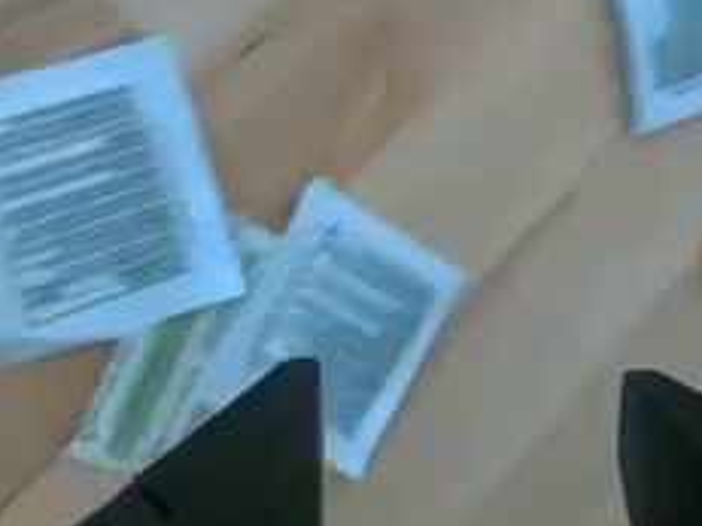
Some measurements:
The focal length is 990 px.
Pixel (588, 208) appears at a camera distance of 25.8 cm.
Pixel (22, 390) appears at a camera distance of 20.5 cm.
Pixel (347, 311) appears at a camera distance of 23.3 cm.
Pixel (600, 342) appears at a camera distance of 26.8 cm.
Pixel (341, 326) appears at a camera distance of 23.3 cm.
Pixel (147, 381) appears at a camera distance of 21.5 cm.
